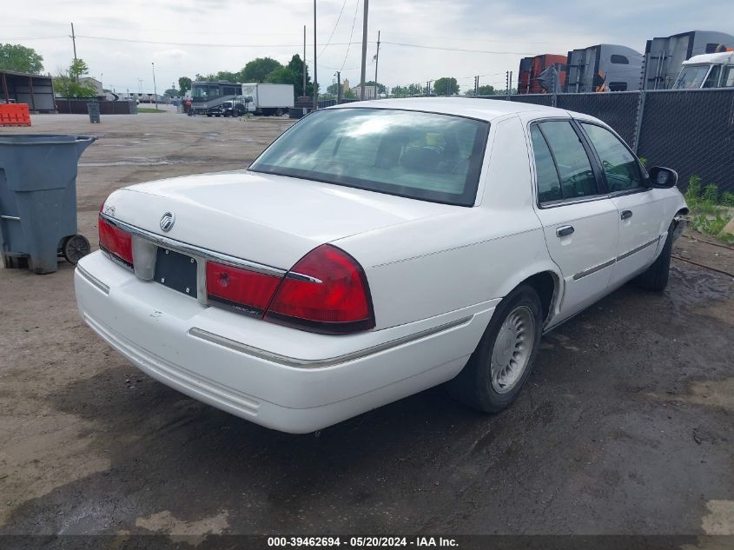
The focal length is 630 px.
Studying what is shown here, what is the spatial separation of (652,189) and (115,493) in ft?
14.3

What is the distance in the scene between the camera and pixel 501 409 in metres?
3.51

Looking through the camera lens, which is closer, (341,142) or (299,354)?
(299,354)

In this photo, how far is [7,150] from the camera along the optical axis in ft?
17.7

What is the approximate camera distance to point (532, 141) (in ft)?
11.8

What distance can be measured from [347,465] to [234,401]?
77 centimetres

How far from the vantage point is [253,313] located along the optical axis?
2.52 metres

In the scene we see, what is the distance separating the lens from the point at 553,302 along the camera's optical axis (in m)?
3.76

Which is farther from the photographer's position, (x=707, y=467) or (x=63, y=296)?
(x=63, y=296)

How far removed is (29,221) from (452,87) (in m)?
25.0

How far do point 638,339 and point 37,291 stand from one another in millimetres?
4930

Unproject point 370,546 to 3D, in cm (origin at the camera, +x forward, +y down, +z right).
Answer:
(248, 106, 1)

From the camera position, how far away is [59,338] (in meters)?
4.44

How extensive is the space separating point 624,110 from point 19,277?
440 inches

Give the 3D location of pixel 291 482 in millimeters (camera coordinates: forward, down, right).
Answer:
(2865, 940, -342)

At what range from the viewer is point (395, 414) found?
3531mm

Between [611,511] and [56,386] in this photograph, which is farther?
[56,386]

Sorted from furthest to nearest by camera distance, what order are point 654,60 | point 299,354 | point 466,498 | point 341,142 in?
point 654,60
point 341,142
point 466,498
point 299,354

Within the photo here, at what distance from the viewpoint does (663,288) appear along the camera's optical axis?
5871mm

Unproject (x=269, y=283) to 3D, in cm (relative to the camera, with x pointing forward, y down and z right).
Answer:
(247, 3, -38)

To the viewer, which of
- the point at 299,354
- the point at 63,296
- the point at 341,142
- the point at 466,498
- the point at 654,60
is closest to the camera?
the point at 299,354

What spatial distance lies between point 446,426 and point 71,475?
1850mm

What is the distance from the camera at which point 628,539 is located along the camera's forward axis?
8.48ft
